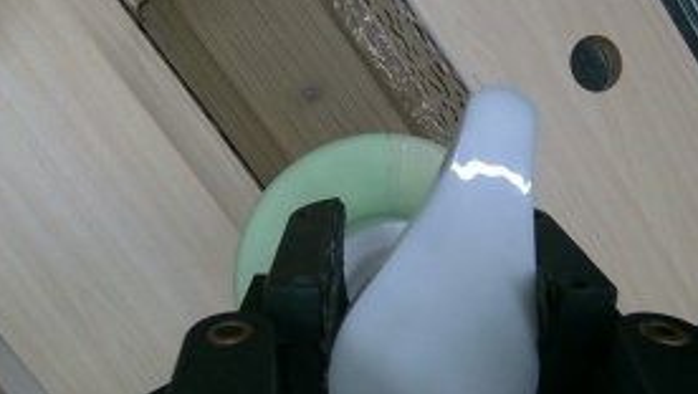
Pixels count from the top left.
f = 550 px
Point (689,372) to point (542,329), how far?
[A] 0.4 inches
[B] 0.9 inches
[B] 0.9 inches
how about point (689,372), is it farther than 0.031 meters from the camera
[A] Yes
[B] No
[A] Yes
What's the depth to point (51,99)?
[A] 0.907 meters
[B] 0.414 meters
[B] 0.414 meters
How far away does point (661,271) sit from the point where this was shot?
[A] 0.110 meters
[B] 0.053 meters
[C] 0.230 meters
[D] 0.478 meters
[D] 0.478 meters
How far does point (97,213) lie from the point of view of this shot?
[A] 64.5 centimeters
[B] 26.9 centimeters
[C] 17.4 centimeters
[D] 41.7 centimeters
[D] 41.7 centimeters
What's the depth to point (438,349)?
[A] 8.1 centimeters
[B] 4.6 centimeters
[A] 8.1 centimeters
